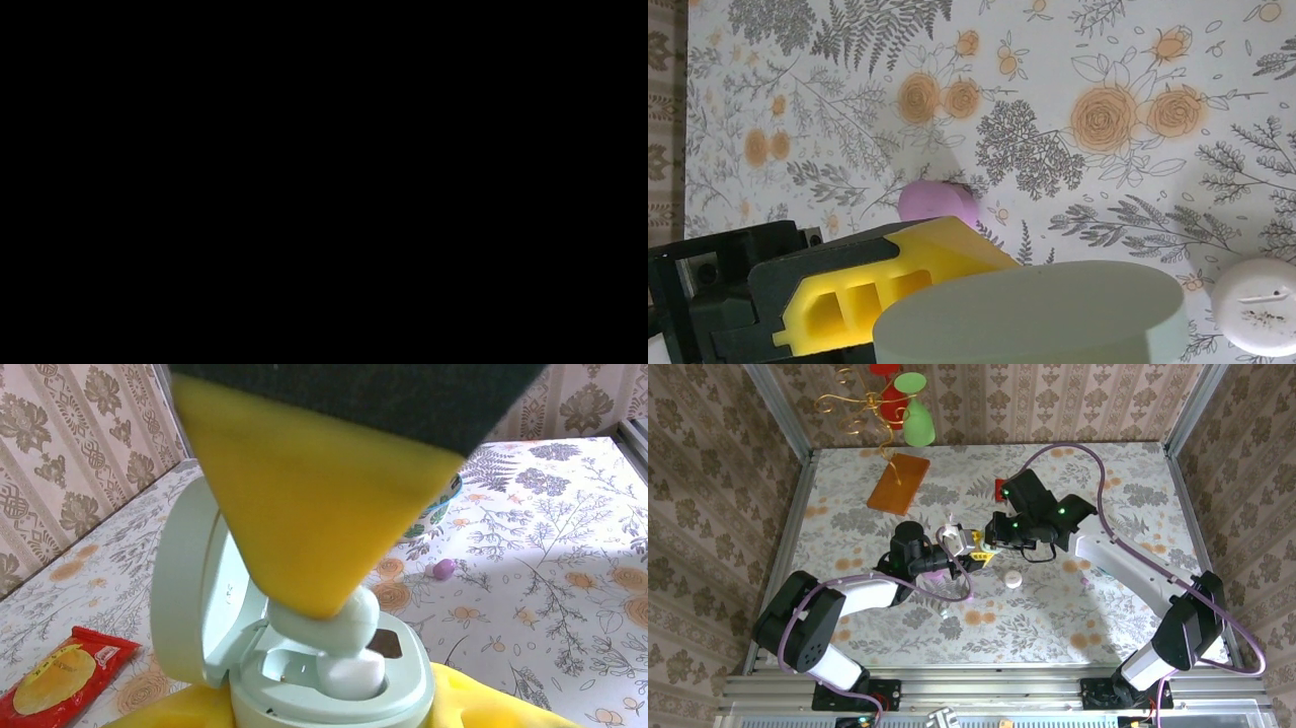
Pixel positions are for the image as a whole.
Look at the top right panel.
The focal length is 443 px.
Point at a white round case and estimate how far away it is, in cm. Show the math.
Location: (1268, 308)
Edges: (1252, 259), (1284, 356)
Apparent span = sqrt((1284 - 1252)^2 + (356 - 259)^2) = 102 px
Real span ≈ 4.9 cm
Depth = focal length * real span / apparent span = 443 * 4.9 / 102 = 21.3 cm
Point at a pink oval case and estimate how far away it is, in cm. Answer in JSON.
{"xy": [938, 200], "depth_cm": 30.5}
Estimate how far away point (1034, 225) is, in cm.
30.0
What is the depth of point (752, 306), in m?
0.12
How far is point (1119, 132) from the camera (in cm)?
26.7
